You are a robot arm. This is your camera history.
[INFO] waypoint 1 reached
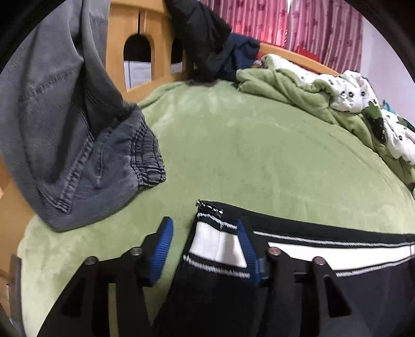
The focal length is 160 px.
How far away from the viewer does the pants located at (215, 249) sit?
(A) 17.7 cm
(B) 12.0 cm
(B) 12.0 cm
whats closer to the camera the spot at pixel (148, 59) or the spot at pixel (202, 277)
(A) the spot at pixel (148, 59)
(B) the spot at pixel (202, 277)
(B) the spot at pixel (202, 277)
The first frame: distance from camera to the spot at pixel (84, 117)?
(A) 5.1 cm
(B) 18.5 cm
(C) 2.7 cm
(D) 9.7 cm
(B) 18.5 cm
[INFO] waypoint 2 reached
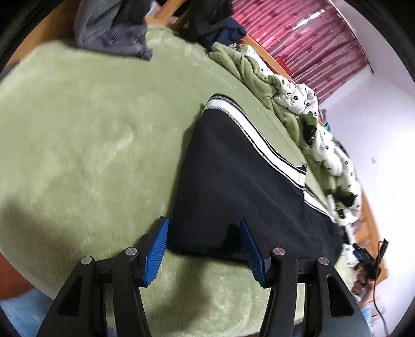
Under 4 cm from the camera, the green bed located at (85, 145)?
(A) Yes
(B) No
(B) No
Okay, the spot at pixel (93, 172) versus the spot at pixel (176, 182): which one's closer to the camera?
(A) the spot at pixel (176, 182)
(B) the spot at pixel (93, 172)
(B) the spot at pixel (93, 172)
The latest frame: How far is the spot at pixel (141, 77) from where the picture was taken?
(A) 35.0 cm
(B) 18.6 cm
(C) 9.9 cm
(B) 18.6 cm
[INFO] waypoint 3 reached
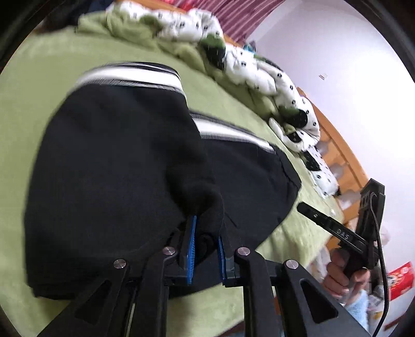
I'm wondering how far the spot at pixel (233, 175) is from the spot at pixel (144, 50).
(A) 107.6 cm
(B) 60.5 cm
(B) 60.5 cm
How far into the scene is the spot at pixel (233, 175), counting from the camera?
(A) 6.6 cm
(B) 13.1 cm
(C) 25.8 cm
(C) 25.8 cm
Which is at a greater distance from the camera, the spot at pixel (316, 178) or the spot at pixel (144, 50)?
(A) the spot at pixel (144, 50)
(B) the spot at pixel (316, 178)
(B) the spot at pixel (316, 178)
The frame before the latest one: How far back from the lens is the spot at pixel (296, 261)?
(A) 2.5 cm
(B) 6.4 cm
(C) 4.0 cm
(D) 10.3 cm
(B) 6.4 cm
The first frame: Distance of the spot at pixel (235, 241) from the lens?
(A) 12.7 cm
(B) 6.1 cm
(A) 12.7 cm
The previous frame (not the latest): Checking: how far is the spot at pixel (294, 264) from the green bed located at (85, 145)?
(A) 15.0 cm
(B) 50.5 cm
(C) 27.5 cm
(A) 15.0 cm
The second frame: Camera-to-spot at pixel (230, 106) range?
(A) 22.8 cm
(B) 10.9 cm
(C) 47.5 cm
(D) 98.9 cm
(A) 22.8 cm
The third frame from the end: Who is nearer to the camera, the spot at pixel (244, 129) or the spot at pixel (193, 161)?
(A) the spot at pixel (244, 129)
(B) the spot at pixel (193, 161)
(B) the spot at pixel (193, 161)
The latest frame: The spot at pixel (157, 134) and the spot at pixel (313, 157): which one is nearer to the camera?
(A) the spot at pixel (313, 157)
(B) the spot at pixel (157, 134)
(B) the spot at pixel (157, 134)
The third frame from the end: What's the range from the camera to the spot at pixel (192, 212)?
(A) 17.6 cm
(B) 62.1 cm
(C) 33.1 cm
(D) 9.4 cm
(A) 17.6 cm
